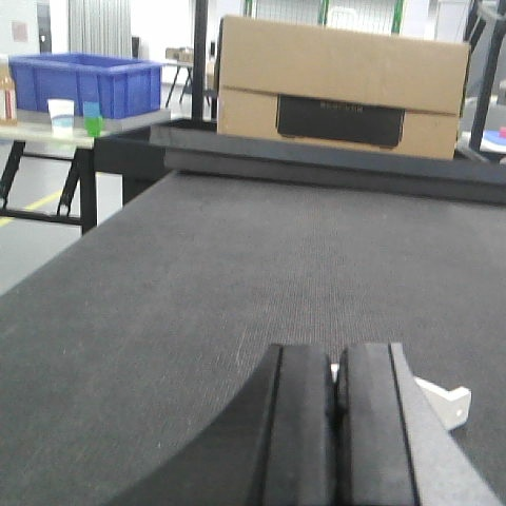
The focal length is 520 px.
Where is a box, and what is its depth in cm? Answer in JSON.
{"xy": [298, 83], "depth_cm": 95.3}
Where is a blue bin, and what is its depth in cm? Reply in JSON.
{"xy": [124, 84], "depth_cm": 153.3}
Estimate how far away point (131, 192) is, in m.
1.333
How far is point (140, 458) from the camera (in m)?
0.312
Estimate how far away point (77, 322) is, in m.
0.450
